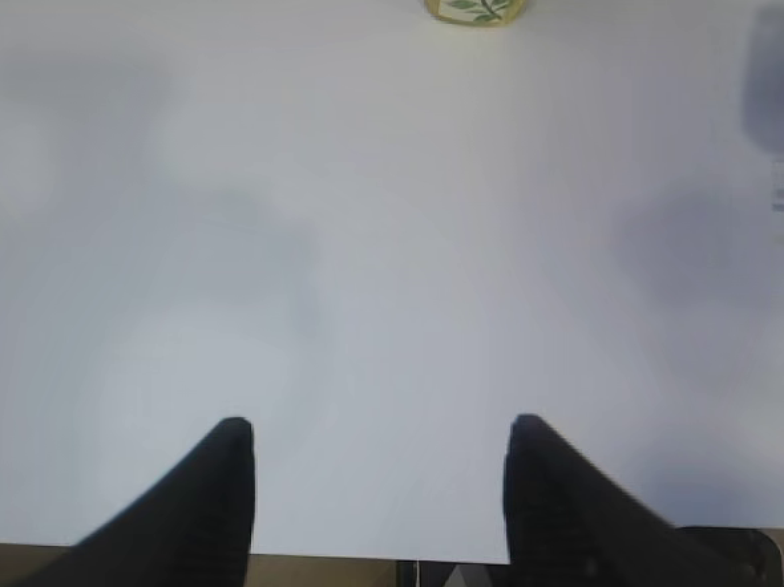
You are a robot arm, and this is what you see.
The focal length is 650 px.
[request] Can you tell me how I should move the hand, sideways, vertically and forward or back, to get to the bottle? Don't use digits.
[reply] Right: five centimetres, then up: nine centimetres, then forward: thirty-one centimetres
